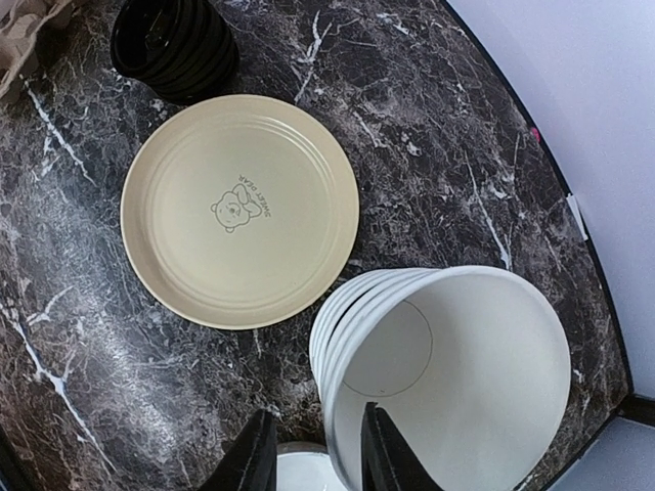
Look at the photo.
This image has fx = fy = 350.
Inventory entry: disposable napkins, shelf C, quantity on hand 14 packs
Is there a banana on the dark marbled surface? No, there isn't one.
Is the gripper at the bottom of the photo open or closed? The gripper is open.
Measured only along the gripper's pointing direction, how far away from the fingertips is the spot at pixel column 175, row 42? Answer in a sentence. For the fingertips to be even with the spot at pixel column 175, row 42, the arm must advance 7.5 inches.
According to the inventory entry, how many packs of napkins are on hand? There are 14 packs of napkins on hand.
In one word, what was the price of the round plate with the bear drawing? Unknown
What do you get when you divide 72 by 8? 72 divided by 8 is 9.
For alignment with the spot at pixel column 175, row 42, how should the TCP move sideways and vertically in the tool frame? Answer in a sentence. To center the spot at pixel column 175, row 42 on the tool axis, the gripper moves 4.1 inches to the left and 5.1 inches up.
